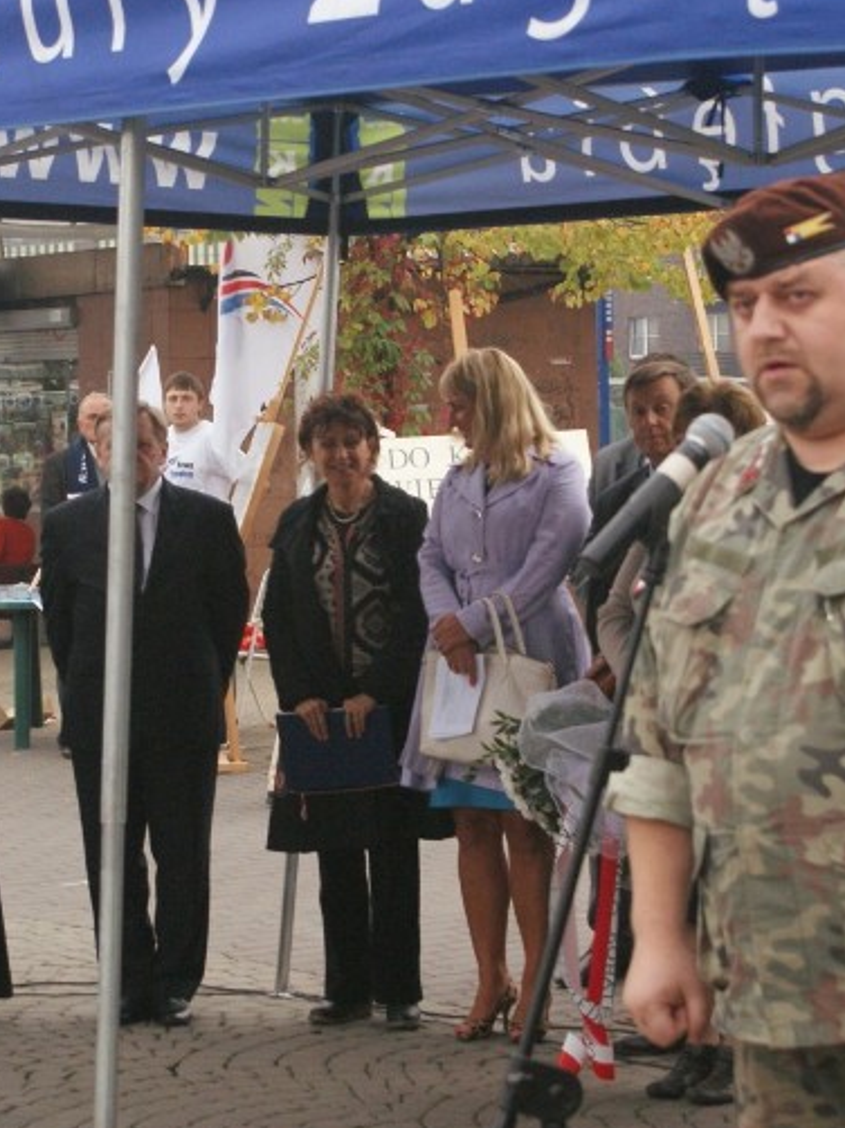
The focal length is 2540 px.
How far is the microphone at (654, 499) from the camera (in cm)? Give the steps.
Opposite edges: (726, 418), (580, 585)
Real size across the line of sight ≈ 33.6 cm
Size in pixels = √((726 - 580)² + (585 - 418)²) = 222 px
Depth = focal length · real size / size in pixels = 2540 · 33.6 / 222 = 384.4 cm
